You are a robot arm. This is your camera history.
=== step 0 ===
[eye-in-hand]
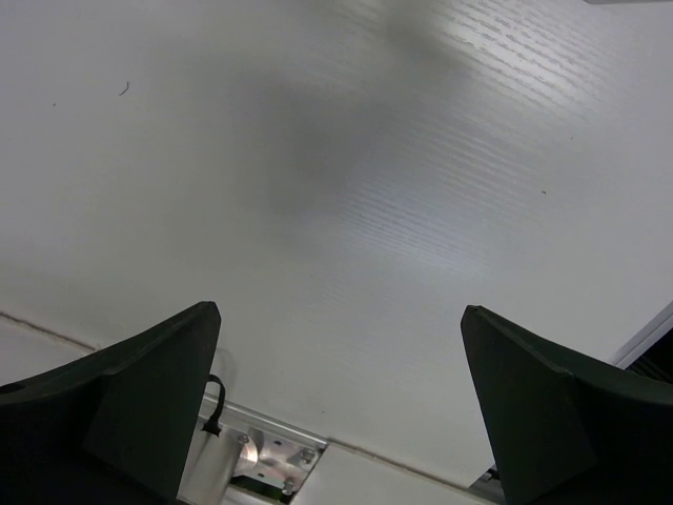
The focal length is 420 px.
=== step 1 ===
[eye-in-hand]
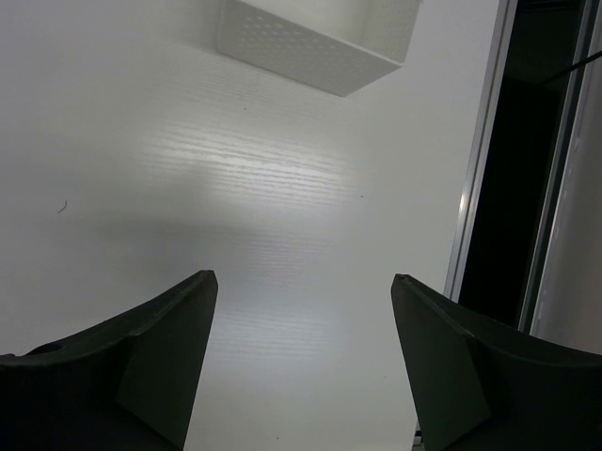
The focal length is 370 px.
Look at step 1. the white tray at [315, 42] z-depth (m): 0.239
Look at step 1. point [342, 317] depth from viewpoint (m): 0.367
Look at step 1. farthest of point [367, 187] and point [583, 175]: point [583, 175]
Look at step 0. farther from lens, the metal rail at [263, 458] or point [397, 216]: metal rail at [263, 458]
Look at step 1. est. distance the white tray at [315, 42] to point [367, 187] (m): 0.151
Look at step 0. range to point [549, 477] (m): 0.087
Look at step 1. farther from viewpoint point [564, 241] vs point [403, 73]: point [564, 241]
